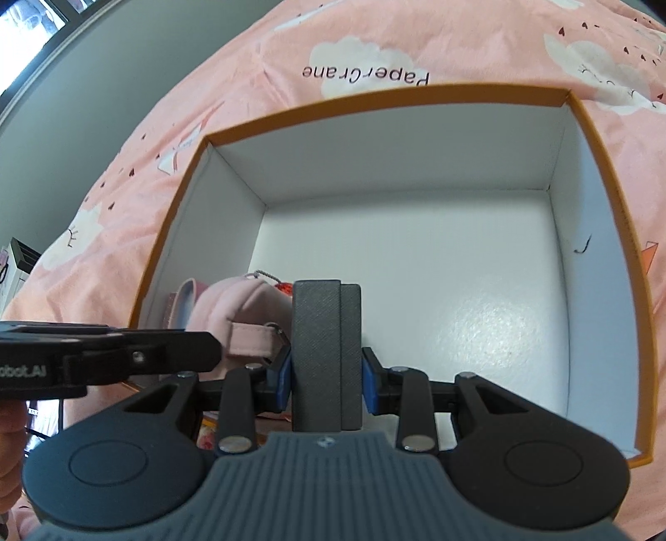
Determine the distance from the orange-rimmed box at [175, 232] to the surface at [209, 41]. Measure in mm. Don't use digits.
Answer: One thousand four hundred seventy-three millimetres
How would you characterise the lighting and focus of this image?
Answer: The scene is evenly lit with soft light, and the image is reasonably sharp.
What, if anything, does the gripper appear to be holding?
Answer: Nothing clearly; its grey jaws appear closed.
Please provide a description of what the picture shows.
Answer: A black and grey gripper is positioned over an open, white-lined box with an orange-brown rim, which contains a soft pink item and rests on pink fabric printed with clouds.
